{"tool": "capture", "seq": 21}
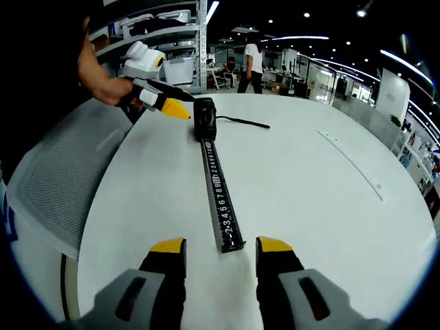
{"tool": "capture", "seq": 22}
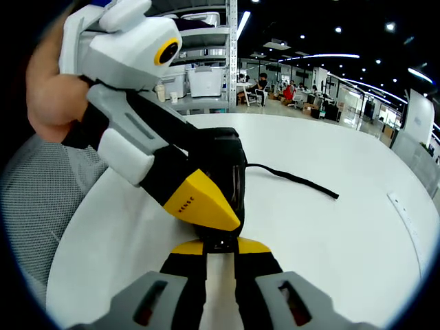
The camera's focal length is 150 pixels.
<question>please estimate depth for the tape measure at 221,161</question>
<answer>0.100 m</answer>
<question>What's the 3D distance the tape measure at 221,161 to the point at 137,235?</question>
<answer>0.120 m</answer>
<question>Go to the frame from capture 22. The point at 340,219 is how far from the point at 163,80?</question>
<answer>1.393 m</answer>
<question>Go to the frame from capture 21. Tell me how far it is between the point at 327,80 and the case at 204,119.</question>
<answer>6.528 m</answer>
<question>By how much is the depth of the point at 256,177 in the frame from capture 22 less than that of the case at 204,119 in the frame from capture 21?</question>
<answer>0.075 m</answer>
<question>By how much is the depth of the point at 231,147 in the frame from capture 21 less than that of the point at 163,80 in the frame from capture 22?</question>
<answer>0.730 m</answer>
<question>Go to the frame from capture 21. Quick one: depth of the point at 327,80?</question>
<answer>3.845 m</answer>
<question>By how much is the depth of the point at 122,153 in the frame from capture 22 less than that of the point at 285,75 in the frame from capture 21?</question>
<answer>3.755 m</answer>
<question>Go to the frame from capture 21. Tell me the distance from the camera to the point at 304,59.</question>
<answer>3.697 m</answer>
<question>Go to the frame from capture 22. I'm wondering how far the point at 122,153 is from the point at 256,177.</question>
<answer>0.175 m</answer>
